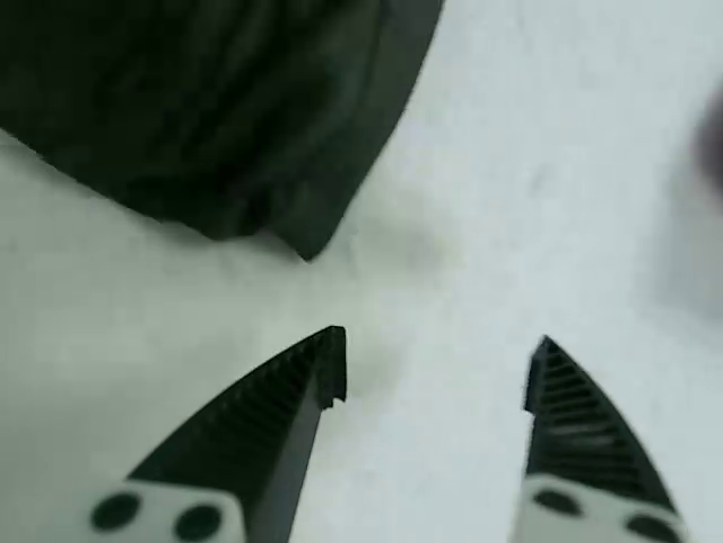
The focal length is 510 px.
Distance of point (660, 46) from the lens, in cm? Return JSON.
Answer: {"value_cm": 15.3}
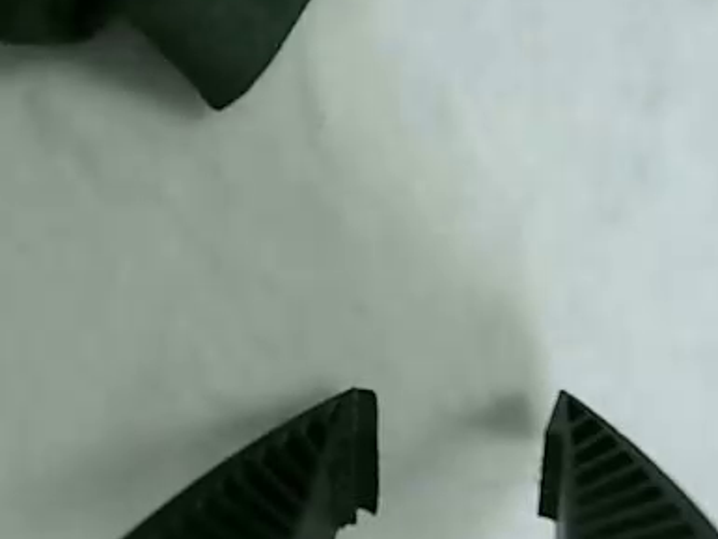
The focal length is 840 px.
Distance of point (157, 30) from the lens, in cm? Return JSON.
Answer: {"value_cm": 11.8}
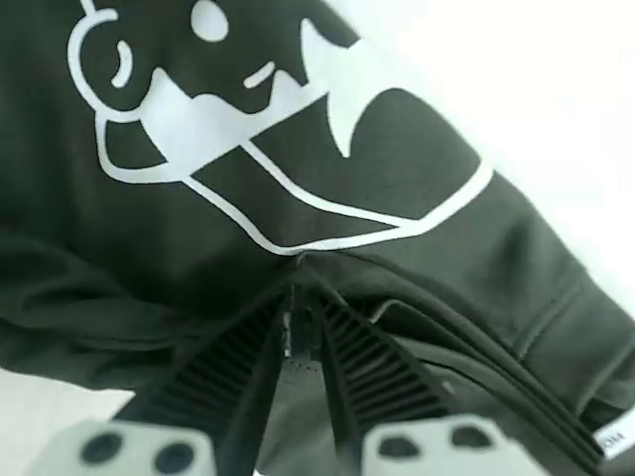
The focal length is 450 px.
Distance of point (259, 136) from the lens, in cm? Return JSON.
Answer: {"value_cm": 12.7}
